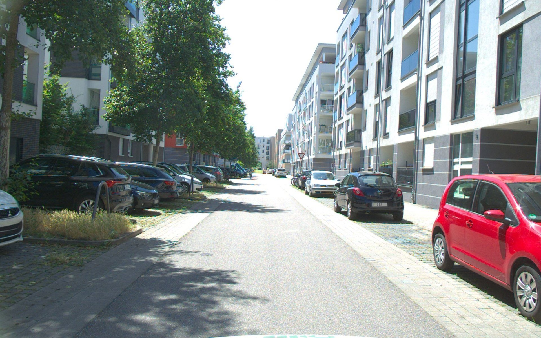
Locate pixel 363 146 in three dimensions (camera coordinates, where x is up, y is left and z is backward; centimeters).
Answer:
(138, -662, -3412)

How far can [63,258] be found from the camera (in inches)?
276

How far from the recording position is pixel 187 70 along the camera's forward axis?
20980 mm

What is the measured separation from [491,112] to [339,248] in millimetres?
9552

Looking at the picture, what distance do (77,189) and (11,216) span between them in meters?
4.22

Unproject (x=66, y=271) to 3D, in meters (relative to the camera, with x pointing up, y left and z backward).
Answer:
(-1.40, 2.91, -6.34)

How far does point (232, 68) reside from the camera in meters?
33.1

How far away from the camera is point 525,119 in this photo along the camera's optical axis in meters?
13.4

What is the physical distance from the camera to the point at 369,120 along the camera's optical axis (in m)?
32.6

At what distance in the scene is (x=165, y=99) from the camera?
65.2 feet

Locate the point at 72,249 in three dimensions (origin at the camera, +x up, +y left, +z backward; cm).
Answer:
(-137, 350, -786)

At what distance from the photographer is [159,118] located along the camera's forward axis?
20.1 meters

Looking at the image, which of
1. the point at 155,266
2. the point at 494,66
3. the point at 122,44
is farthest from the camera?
the point at 494,66

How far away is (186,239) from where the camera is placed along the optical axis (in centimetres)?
940

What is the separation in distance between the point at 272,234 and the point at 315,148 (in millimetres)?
54209

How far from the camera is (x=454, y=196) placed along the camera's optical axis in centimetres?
714

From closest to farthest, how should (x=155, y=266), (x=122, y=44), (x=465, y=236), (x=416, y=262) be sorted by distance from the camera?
(x=465, y=236) < (x=155, y=266) < (x=416, y=262) < (x=122, y=44)

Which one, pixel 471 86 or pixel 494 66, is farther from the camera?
pixel 471 86

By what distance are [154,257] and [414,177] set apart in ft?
56.5

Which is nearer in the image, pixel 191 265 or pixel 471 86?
pixel 191 265

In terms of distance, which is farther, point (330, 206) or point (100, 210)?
point (330, 206)

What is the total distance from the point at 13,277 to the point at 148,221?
6.19 metres

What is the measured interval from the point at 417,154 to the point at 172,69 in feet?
40.3
